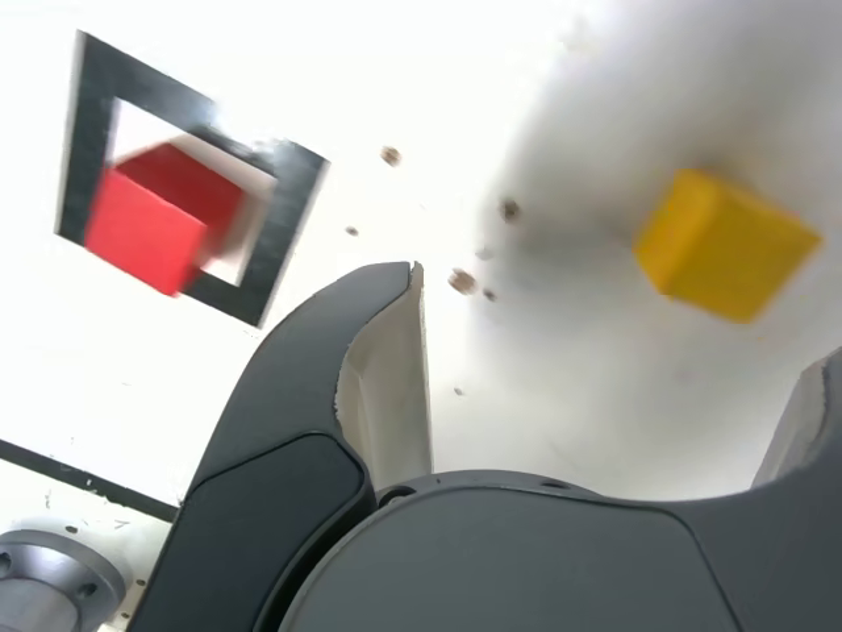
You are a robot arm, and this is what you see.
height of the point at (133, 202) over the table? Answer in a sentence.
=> Measured up from the table, the point at (133, 202) is at 1.6 in.
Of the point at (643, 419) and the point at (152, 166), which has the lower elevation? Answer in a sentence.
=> Of the point at (643, 419) and the point at (152, 166), the point at (643, 419) is lower.
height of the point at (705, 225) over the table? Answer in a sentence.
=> Measured up from the table, the point at (705, 225) is at 1.4 in.
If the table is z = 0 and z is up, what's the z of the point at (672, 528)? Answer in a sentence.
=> Measured up from the table, the point at (672, 528) is at 6.9 in.
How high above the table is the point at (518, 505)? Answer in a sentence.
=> Measured up from the table, the point at (518, 505) is at 6.8 in.
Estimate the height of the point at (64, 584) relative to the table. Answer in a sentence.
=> The point at (64, 584) is 0.8 in above the table.
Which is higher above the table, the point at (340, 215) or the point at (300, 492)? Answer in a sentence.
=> Of the point at (340, 215) and the point at (300, 492), the point at (300, 492) is higher.
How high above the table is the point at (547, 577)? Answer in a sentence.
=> Measured up from the table, the point at (547, 577) is at 7.1 in.
